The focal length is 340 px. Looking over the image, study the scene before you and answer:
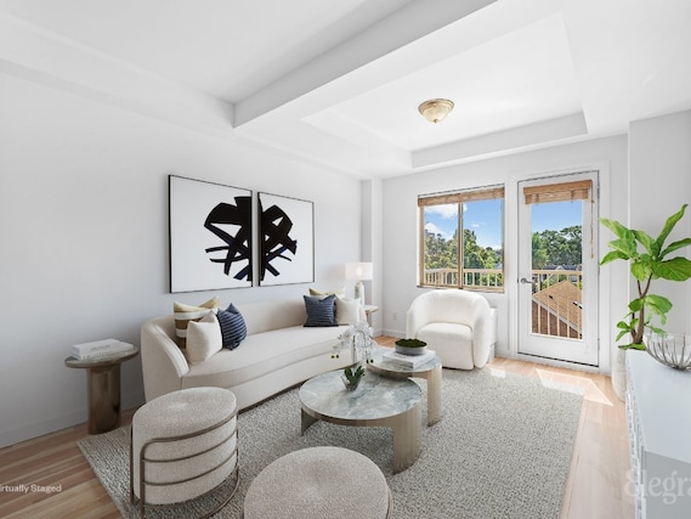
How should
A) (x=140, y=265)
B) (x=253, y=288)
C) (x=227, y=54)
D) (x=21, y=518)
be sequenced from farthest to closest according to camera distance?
(x=253, y=288) > (x=140, y=265) > (x=227, y=54) > (x=21, y=518)

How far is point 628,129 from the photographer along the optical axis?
3165 mm

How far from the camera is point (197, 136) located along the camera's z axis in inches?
135

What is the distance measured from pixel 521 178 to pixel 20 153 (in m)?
4.77

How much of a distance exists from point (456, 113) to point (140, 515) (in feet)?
13.0

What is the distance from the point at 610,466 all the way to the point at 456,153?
354 cm

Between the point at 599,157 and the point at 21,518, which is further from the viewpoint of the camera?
the point at 599,157

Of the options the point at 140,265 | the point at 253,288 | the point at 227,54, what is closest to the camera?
the point at 227,54

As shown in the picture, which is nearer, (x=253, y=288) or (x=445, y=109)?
(x=445, y=109)

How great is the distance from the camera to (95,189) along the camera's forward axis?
2.80 m

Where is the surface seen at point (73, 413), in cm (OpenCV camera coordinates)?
(-209, 119, 269)

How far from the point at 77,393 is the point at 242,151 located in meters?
2.68

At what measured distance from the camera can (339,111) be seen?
3576 millimetres

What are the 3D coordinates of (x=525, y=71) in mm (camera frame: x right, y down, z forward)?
(1451, -1513, 2664)

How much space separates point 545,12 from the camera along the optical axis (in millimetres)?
1739

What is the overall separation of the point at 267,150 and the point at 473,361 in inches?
132

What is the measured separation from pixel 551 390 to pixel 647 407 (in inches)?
74.8

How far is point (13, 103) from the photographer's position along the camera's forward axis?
246 centimetres

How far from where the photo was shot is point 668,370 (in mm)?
1890

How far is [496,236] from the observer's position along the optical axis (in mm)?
4435

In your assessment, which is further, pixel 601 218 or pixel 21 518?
pixel 601 218

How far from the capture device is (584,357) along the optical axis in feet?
12.2

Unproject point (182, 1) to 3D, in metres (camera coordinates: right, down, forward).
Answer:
(-0.97, -1.53, 2.06)
